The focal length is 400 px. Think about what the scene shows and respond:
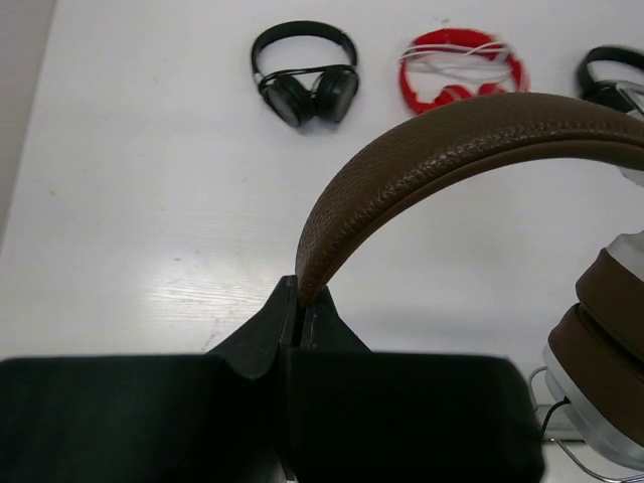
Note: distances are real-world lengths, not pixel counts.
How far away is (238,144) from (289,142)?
67 millimetres

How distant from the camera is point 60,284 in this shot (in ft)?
1.539

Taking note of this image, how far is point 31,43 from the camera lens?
1.700ft

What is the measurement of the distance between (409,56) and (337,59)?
10.0cm

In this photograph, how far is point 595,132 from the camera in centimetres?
9.5

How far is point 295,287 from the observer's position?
0.435 feet

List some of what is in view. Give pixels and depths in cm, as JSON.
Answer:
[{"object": "brown headband", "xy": [453, 141], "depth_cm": 9.6}]

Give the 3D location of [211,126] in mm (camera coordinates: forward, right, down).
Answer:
(529, -148, -160)

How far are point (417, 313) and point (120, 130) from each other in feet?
1.487

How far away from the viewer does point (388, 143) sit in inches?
4.22

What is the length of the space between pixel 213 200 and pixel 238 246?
0.224 ft

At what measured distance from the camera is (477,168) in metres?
0.096

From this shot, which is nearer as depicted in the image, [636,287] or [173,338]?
[636,287]

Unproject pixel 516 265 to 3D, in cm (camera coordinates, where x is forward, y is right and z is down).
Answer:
(51.3, 25.4, 2.6)

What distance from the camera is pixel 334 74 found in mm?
487

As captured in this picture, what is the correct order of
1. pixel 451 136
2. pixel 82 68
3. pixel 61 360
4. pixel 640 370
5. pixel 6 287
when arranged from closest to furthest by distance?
pixel 61 360
pixel 451 136
pixel 640 370
pixel 6 287
pixel 82 68

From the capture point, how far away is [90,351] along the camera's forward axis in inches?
17.88

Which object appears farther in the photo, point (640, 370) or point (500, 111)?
point (640, 370)
